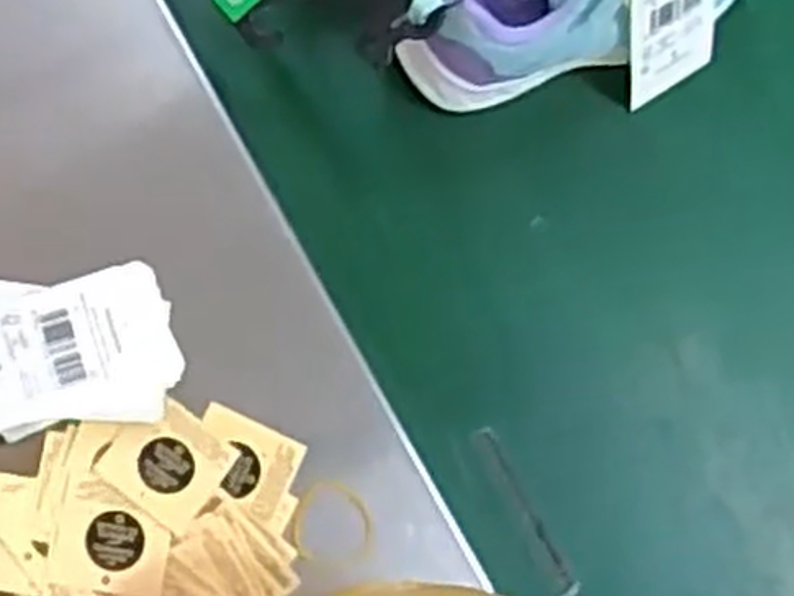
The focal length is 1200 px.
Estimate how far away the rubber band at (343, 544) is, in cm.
48.6
